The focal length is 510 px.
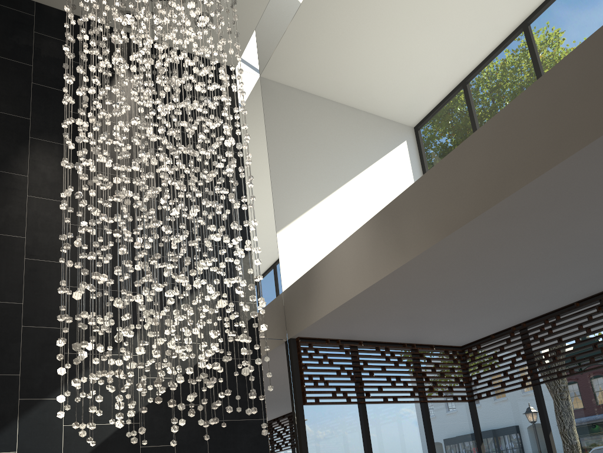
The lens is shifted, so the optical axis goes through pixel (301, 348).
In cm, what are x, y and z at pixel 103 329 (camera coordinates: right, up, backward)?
(-107, 10, -275)

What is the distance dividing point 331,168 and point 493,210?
11.0ft

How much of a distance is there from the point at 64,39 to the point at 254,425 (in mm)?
3953

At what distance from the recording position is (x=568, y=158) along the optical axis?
8.15ft

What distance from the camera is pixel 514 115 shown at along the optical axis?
9.04 ft

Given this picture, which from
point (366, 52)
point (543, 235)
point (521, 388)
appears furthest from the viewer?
point (366, 52)

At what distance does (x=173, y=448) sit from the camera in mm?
4107

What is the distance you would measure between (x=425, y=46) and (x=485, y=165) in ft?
11.7

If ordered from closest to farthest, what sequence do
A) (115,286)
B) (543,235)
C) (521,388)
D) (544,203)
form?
1. (544,203)
2. (543,235)
3. (115,286)
4. (521,388)

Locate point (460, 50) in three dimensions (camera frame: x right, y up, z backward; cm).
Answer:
(180, 336, -572)

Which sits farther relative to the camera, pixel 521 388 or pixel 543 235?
pixel 521 388

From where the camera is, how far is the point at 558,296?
4.54 metres

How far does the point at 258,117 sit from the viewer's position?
5586 millimetres

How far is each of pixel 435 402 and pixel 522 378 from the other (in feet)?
3.02

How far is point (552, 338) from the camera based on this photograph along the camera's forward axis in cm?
503

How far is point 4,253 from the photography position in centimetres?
391

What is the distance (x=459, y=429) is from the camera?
5.70m

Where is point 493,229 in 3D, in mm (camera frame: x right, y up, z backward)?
(1180, 734, -3125)

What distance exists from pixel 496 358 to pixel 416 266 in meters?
2.45

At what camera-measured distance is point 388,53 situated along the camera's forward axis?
566 cm

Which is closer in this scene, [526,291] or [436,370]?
[526,291]

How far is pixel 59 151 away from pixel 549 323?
4776 millimetres

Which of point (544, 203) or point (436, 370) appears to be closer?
point (544, 203)
